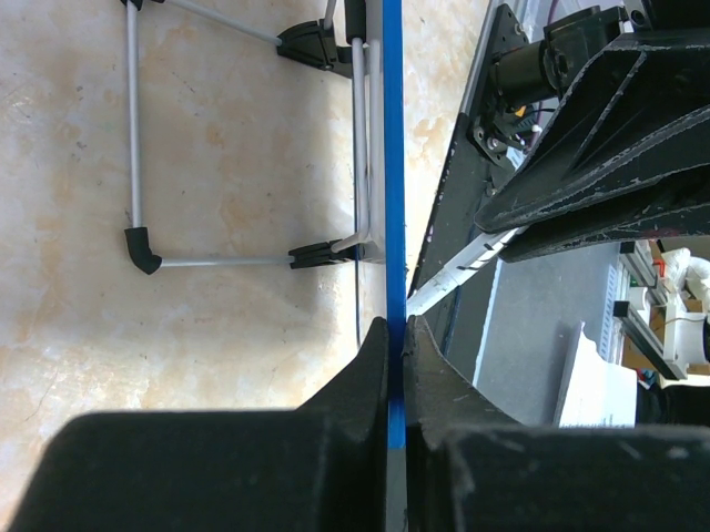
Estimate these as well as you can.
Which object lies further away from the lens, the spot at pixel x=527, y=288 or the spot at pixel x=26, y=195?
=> the spot at pixel x=527, y=288
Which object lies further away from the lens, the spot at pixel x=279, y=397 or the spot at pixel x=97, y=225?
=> the spot at pixel x=279, y=397
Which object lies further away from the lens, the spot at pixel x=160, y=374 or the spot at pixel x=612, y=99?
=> the spot at pixel x=160, y=374
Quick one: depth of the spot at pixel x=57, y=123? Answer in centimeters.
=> 24.3 cm
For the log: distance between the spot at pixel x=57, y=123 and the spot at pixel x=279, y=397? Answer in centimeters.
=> 19.9 cm
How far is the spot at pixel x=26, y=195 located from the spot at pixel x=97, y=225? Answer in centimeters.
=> 3.1 cm
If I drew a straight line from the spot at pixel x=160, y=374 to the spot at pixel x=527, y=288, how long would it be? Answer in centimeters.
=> 43.9 cm
